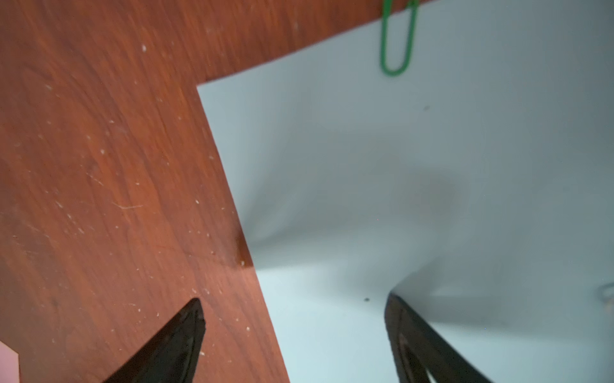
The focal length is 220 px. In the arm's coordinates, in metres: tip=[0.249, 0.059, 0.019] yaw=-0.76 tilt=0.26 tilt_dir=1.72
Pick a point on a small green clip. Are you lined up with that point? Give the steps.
Small green clip: at (382, 61)
Where the gripper would land: (302, 293)
Error right in the image ≈ 0.026 m
Error up in the image ≈ 0.092 m
Image right, in the arm's axes = (cos(yaw), sin(yaw)) = (cos(-0.76), sin(-0.76)) = (0.725, -0.689)
Image up, in the arm's axes = (-sin(yaw), cos(yaw)) = (0.689, 0.725)
Move = error right × image right + error up × image up = 0.026 × (0.725, -0.689) + 0.092 × (0.689, 0.725) = (0.082, 0.049) m
Goal = tip + move = (0.249, 0.059) + (0.082, 0.049) = (0.331, 0.108) m
Distance to move = √(0.082² + 0.049²) = 0.096 m
Lined up (within 0.02 m)? 0.096 ≥ 0.02, so no
